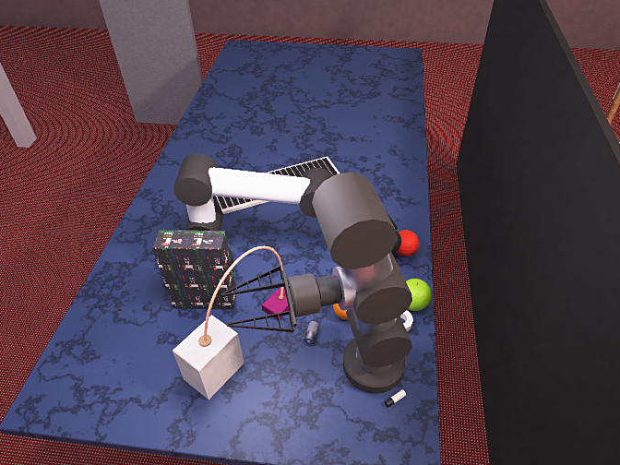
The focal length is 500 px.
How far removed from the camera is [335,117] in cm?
191.6

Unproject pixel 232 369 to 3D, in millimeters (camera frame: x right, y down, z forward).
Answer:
(-177, 311, 1133)

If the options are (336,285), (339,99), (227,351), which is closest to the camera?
(336,285)

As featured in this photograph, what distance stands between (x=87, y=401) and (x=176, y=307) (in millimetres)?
293

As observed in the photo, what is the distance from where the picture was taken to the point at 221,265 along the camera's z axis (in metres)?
1.16

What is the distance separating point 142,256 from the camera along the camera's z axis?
1418 mm

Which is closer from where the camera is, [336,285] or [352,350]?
[336,285]

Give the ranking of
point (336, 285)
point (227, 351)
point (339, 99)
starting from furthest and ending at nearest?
point (339, 99) → point (227, 351) → point (336, 285)

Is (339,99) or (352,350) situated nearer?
(352,350)

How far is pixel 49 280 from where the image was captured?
7.305ft

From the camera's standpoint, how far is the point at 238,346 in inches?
43.71

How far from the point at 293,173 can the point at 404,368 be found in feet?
2.49

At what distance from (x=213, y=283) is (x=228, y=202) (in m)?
0.41

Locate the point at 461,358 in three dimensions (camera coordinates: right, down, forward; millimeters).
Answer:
(581, 482, 1903)

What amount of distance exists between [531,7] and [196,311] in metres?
1.39

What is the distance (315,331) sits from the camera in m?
1.20

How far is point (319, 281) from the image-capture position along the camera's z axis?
0.90 m

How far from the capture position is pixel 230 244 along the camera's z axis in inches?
56.88

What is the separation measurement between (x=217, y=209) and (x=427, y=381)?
66.2 centimetres

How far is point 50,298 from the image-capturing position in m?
2.15

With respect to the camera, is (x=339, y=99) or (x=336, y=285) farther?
(x=339, y=99)

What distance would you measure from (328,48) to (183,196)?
1473 millimetres

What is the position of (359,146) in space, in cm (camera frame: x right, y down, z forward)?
(17.6, -30.8, 177.9)
